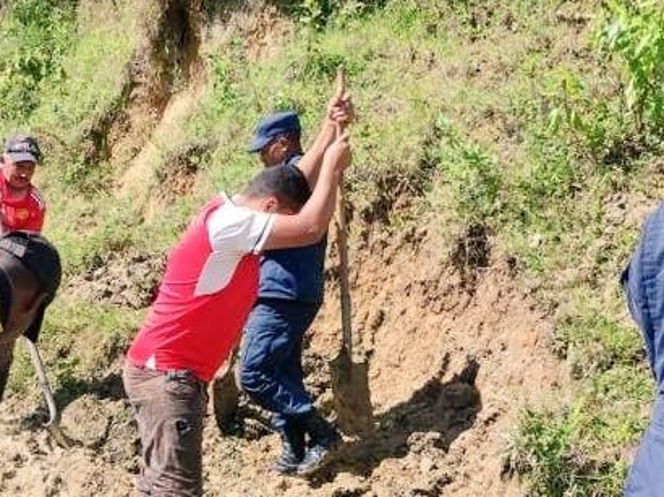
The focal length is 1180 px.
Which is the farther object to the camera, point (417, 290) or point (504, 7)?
point (504, 7)

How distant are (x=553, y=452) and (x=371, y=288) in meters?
2.05

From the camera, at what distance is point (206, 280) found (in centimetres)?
443

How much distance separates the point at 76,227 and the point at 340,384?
13.8 ft

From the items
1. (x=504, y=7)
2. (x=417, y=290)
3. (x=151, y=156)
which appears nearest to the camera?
(x=417, y=290)

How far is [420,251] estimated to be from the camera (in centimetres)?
663

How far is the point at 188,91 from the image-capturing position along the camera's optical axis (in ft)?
34.2

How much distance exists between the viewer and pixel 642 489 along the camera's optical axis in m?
2.84

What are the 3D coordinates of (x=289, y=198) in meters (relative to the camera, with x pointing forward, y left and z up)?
(4.71, 0.17, 0.19)

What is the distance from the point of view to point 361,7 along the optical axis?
8978mm

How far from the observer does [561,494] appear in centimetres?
496

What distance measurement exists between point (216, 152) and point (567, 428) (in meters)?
4.29

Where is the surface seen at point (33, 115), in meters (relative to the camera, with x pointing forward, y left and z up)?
(12.28, 3.13, 1.40)

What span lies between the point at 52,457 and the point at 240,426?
104 centimetres

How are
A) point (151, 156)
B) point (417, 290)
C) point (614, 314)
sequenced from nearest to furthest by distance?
point (614, 314) < point (417, 290) < point (151, 156)

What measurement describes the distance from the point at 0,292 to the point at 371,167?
449 cm

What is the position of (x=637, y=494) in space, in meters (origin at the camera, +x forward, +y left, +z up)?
(2.85, -0.71, -0.58)

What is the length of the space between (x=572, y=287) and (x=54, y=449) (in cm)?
289

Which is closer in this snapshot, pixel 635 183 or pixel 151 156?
pixel 635 183

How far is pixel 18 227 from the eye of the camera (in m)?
6.84

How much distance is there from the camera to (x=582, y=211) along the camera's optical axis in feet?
19.9

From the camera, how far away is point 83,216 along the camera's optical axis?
9882mm

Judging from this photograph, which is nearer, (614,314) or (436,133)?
(614,314)
